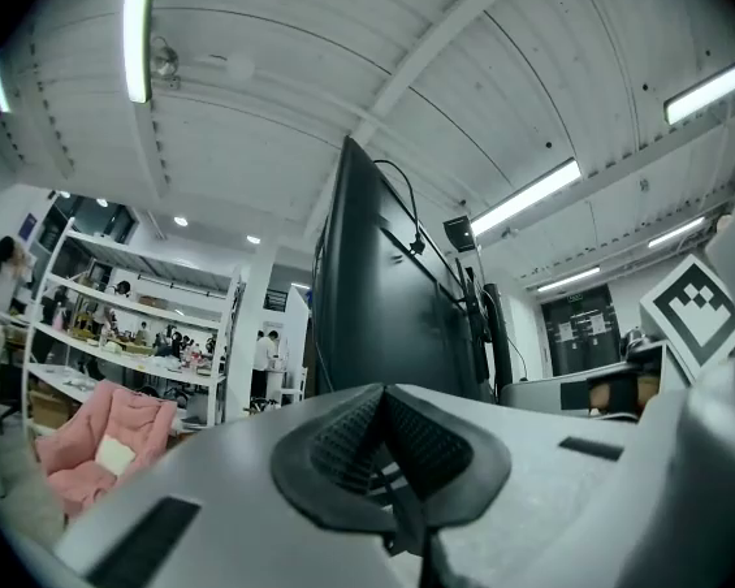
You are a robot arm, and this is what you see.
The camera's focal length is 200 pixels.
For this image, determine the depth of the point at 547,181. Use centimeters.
100.5cm.
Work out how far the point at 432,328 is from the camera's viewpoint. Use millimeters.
361mm.
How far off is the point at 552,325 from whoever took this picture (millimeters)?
3906mm.
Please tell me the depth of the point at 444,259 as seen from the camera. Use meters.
0.614m.
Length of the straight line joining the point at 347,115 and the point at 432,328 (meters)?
1.634m.
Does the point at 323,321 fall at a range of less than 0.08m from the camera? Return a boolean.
False
